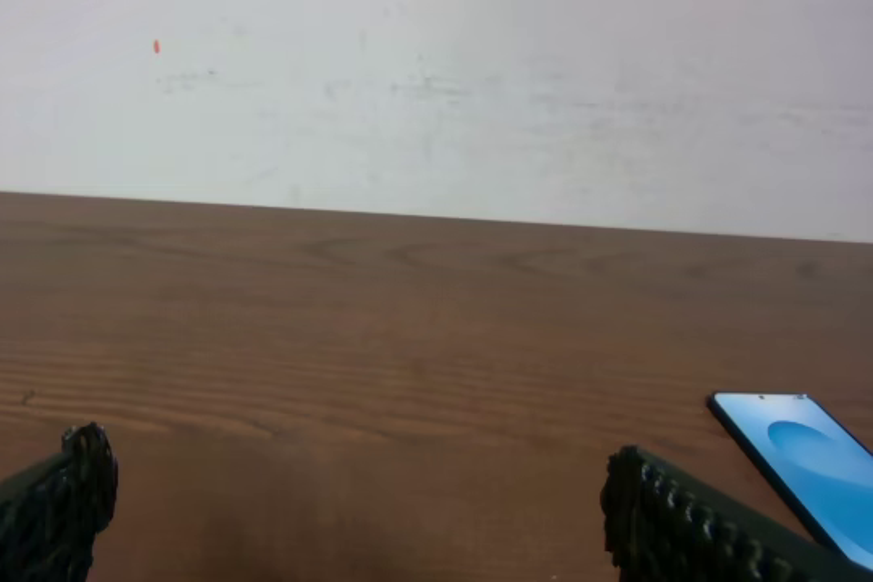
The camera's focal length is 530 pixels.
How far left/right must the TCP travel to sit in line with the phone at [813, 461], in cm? right: 28
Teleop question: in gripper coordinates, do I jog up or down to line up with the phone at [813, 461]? down
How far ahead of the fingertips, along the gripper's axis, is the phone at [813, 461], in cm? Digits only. 17
